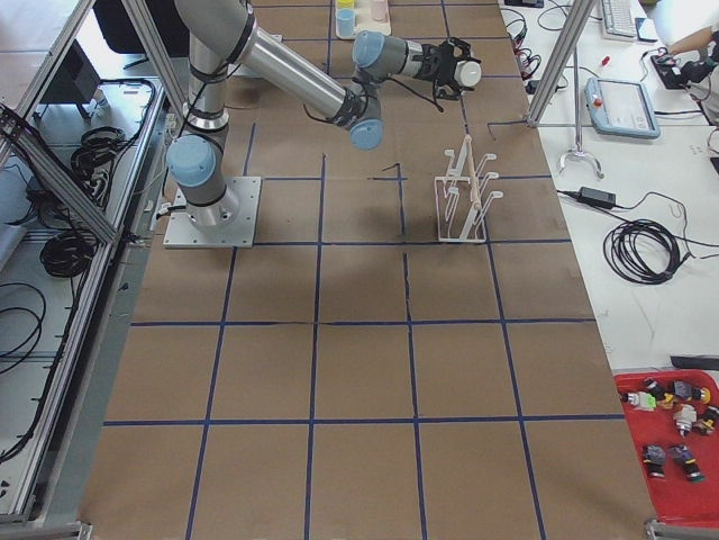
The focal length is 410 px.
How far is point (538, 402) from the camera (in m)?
0.957
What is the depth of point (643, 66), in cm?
167.1
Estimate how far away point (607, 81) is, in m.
1.583
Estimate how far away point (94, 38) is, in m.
2.892
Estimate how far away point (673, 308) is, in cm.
114.3
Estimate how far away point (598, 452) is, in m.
0.905
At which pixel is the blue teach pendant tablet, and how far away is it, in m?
(622, 108), 1.520 m
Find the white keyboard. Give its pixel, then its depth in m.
(619, 24), 1.761 m
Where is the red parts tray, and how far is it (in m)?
(672, 414), 0.999 m
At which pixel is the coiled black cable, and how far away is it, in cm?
(642, 251), 123.7 cm
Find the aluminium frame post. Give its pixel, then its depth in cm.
(574, 24), 110.6 cm
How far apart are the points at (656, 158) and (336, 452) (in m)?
1.424
